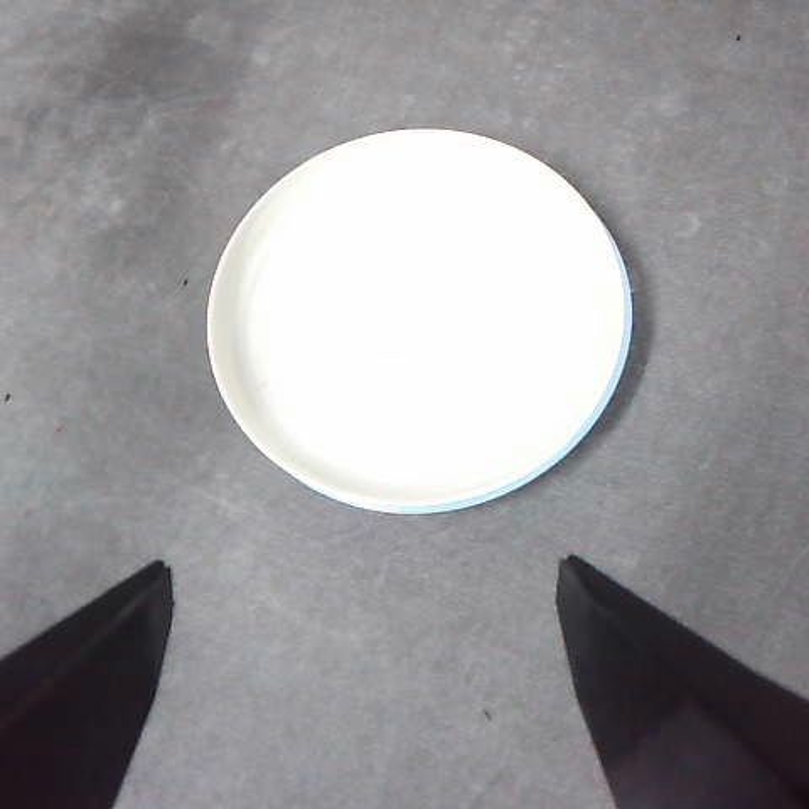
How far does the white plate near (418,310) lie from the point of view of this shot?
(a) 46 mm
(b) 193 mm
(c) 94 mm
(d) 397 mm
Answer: (d) 397 mm
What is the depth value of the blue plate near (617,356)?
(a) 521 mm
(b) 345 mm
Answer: (b) 345 mm
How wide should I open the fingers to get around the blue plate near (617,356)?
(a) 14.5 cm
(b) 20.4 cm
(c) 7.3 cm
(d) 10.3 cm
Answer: (b) 20.4 cm
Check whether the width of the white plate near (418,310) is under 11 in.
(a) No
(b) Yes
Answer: (b) Yes
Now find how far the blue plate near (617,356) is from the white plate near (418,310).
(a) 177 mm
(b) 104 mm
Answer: (b) 104 mm
